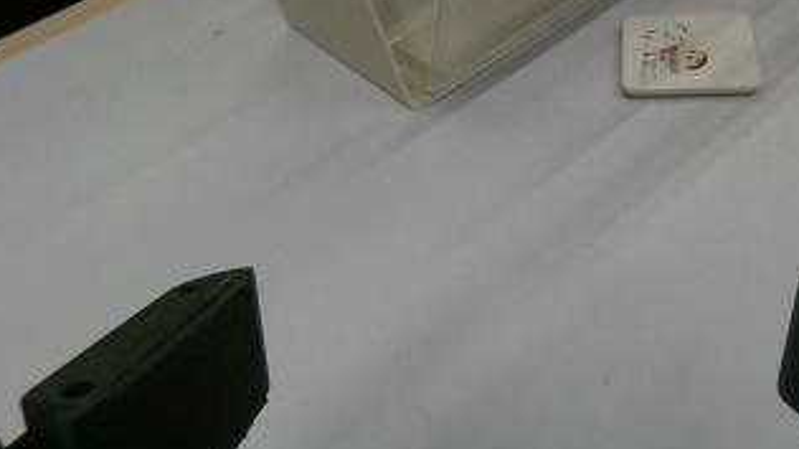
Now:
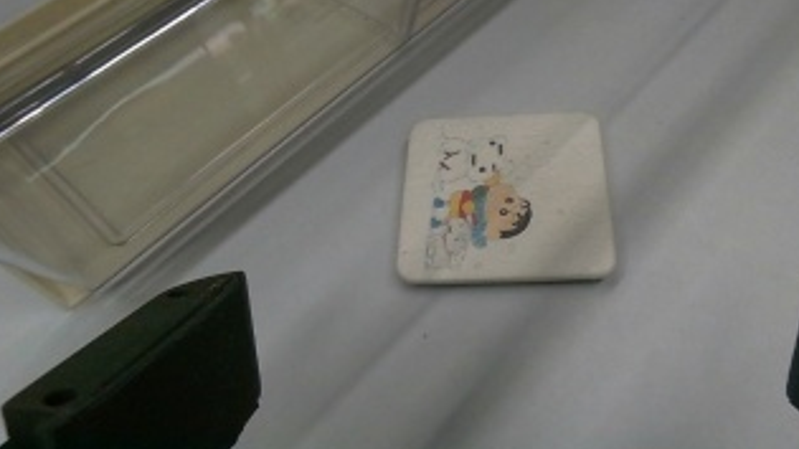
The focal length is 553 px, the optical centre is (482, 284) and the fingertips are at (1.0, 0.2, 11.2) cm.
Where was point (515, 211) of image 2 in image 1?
[697, 56]
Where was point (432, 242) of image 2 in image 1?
[644, 72]
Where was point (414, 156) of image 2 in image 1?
[627, 33]
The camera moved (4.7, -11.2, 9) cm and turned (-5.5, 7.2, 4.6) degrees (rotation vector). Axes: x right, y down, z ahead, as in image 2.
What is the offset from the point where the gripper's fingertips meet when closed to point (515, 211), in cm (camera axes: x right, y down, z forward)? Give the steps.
Match in image 1: (697, 56)
Lens distortion: small
Corrected for the turn = (697, 56) rotated by (5.5, -7.2, -4.6) degrees = (607, -13)
Disparity in y = -13 - 211 = -224 px
Pixels from centre = -13 - 284 = -297 px
Depth = (focal length * move down - pixels from centre * move ahead) / disparity = (553 * (-11.2) - (-297) * 9) / (-224) = (-6193.6 - (-2673)) / (-224) = -3520.6 / (-224) = 15.7 cm
Right of the camera = (x - centre x) * depth / focal length = (515 - 482) * 15.7 / 553 = 0.9 cm
Down from the camera = (y - centre y) * depth / focal length = (211 - 284) * 15.7 / 553 = -2.1 cm
From the fingertips = (right, down, depth) - fingertips = (0.9, -2.1, 15.7) - (1.0, 0.2, 11.2) = (-0.1, -2.3, 4.5) cm
If I closed now, would that point be between the fingertips? no
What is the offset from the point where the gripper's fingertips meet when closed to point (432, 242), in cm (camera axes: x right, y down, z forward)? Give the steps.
Match in image 1: (644, 72)
Lens distortion: small
Corrected for the turn = (644, 72) rotated by (5.5, -7.2, -4.6) degrees = (556, 5)
Disparity in y = 5 - 242 = -237 px
Pixels from centre = 5 - 284 = -279 px
Depth = (focal length * move down - pixels from centre * move ahead) / disparity = (553 * (-11.2) - (-279) * 9) / (-237) = (-6193.6 - (-2511)) / (-237) = -3682.6 / (-237) = 15.5 cm
Right of the camera = (x - centre x) * depth / focal length = (432 - 482) * 15.5 / 553 = -1.4 cm
Down from the camera = (y - centre y) * depth / focal length = (242 - 284) * 15.5 / 553 = -1.2 cm
From the fingertips = (right, down, depth) - fingertips = (-1.4, -1.2, 15.5) - (1.0, 0.2, 11.2) = (-2.4, -1.4, 4.3) cm
If I closed now, would that point be between the fingertips? no
